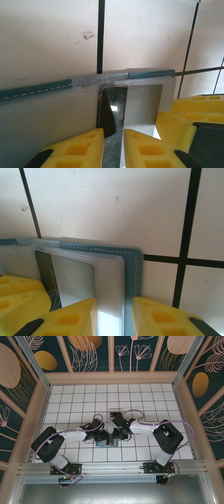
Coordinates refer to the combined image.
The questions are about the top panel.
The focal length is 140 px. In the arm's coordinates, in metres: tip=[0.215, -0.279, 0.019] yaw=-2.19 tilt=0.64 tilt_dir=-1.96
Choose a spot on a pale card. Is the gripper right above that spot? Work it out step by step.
Pale card: at (143, 99)
Where the gripper would land: (112, 134)
Error right in the image ≈ 0.029 m
Error up in the image ≈ 0.018 m
Image right, in the arm's axes = (cos(yaw), sin(yaw)) = (cos(-2.19), sin(-2.19)) = (-0.580, -0.814)
Image up, in the arm's axes = (-sin(yaw), cos(yaw)) = (0.814, -0.580)
Move = error right × image right + error up × image up = 0.029 × (-0.580, -0.814) + 0.018 × (0.814, -0.580) = (-0.002, -0.034) m
New position = tip + move = (0.215, -0.279) + (-0.002, -0.034) = (0.213, -0.313) m
Length of the move = √((-0.002)² + (-0.034)²) = 0.034 m
Lined up (within 0.02 m)? 0.034 ≥ 0.02, so no
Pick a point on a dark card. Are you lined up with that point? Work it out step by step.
Dark card: at (113, 112)
Where the gripper would land: (112, 134)
Error right in the image ≈ 0.002 m
Error up in the image ≈ 0.016 m
Image right, in the arm's axes = (cos(yaw), sin(yaw)) = (cos(-2.19), sin(-2.19)) = (-0.580, -0.814)
Image up, in the arm's axes = (-sin(yaw), cos(yaw)) = (0.814, -0.580)
Move = error right × image right + error up × image up = 0.002 × (-0.580, -0.814) + 0.016 × (0.814, -0.580) = (0.012, -0.011) m
New position = tip + move = (0.215, -0.279) + (0.012, -0.011) = (0.227, -0.290) m
Length of the move = √(0.012² + (-0.011)²) = 0.016 m
Lined up (within 0.02 m)? 0.016 < 0.02, so yes
